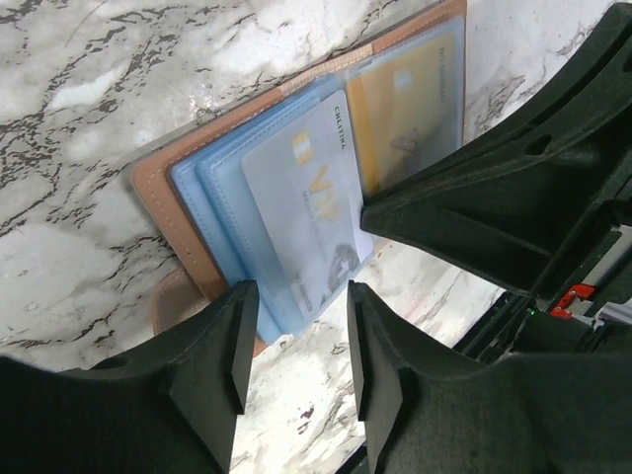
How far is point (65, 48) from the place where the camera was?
0.10m

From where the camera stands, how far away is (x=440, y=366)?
0.07 m

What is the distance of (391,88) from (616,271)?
0.356 ft

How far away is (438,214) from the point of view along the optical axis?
6.57 inches

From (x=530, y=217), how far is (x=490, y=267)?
0.090 ft

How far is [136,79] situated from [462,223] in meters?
0.13

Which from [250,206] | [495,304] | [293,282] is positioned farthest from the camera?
[495,304]

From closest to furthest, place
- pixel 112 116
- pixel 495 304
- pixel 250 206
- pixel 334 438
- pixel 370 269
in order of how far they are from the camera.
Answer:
pixel 112 116, pixel 250 206, pixel 370 269, pixel 334 438, pixel 495 304

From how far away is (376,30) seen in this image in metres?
0.15

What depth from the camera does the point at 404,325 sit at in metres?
0.10

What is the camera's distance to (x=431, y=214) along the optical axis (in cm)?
16.8

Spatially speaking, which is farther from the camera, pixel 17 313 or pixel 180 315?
pixel 180 315

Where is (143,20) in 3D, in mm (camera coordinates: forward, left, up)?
(104, 48, 60)

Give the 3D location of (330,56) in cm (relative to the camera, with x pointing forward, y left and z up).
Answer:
(14.6, -0.4, 7.0)

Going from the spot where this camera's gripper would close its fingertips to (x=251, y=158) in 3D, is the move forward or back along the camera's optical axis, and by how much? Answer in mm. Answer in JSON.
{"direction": "back", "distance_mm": 21}

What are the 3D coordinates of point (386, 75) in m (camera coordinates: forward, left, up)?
(0.158, -0.027, 0.068)

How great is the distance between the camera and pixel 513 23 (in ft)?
0.70

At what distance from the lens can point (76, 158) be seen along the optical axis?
4.22 inches

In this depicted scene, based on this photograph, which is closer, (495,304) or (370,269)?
(370,269)

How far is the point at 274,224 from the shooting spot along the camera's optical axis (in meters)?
0.14

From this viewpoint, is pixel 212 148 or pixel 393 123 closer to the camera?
pixel 212 148

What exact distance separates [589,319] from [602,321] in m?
0.01

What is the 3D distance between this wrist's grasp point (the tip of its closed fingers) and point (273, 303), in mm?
18

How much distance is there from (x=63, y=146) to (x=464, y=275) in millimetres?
274

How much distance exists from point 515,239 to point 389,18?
103 mm

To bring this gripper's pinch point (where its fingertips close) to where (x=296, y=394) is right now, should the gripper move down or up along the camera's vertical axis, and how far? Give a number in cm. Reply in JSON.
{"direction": "down", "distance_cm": 6.8}

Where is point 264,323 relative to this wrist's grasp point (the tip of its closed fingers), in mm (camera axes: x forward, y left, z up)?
(16, 17, -16)
